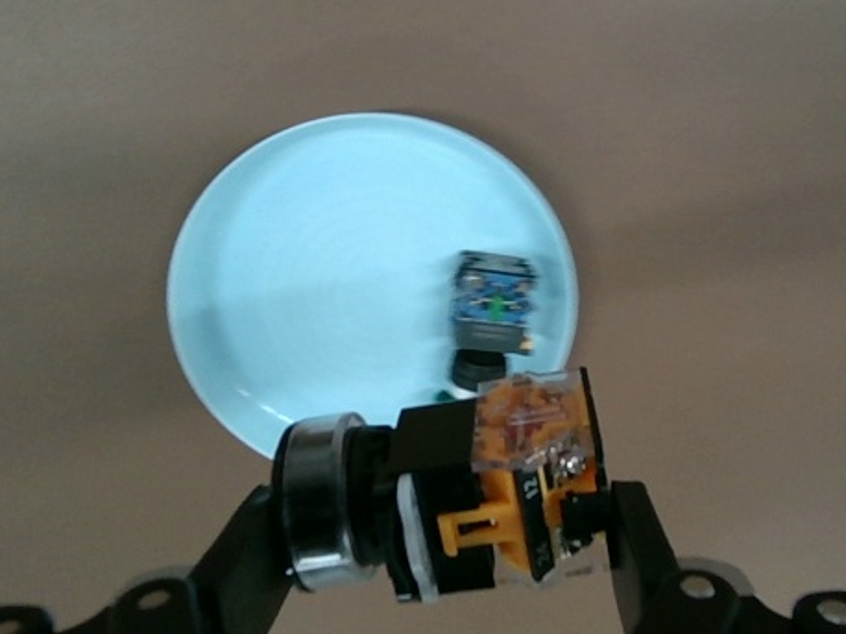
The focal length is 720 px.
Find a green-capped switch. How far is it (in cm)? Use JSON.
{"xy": [499, 302], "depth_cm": 32.5}
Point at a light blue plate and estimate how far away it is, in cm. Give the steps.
Location: (270, 272)
Endpoints: (168, 330), (550, 208)
Apparent size = √((550 - 168)² + (330 - 208)²) = 401 px
Physical size ≈ 18.2 cm
Depth = focal length · physical size / apparent size = 720 · 18.2 / 401 = 32.7 cm
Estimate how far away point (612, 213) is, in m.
0.348
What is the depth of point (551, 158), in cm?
33.7
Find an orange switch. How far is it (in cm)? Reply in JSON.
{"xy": [492, 503], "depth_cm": 13.7}
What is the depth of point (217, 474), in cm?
36.8
